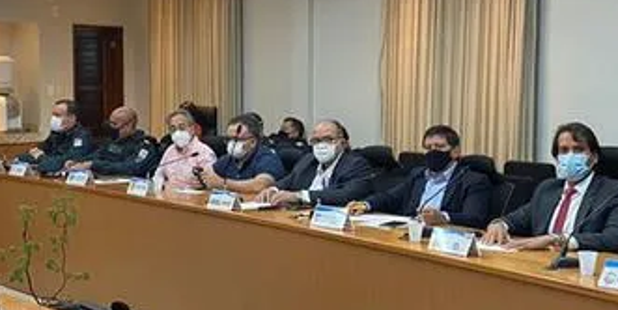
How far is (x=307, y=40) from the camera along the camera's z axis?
9.91 meters

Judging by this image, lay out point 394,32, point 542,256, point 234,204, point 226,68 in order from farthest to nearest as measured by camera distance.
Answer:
point 226,68 > point 394,32 > point 234,204 > point 542,256

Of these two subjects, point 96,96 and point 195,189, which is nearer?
point 195,189

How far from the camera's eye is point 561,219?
4562mm

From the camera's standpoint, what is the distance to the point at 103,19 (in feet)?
37.6

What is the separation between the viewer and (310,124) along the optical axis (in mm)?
9974

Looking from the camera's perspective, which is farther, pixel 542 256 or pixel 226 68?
pixel 226 68

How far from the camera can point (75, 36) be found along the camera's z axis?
11.3m

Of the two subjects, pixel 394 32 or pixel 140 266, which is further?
pixel 394 32

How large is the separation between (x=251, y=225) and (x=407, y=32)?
15.1 ft

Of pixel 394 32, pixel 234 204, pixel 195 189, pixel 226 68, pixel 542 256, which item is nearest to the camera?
pixel 542 256

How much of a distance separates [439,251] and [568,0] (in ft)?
15.2

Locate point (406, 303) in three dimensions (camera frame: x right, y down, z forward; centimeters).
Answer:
(34, 52, 377)

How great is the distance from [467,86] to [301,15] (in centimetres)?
210

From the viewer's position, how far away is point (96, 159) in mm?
7294

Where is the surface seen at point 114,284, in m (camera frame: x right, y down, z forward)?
(-1.01, 0.68, 5.58)

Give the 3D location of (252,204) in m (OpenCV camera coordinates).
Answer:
(-0.26, 0.23, 4.92)

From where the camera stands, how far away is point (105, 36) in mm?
11596

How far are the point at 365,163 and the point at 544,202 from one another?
4.83ft

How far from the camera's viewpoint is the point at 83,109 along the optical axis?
11365mm

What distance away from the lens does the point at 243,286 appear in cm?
460

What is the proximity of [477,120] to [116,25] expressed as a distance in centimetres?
479

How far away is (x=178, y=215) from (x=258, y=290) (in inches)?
28.5
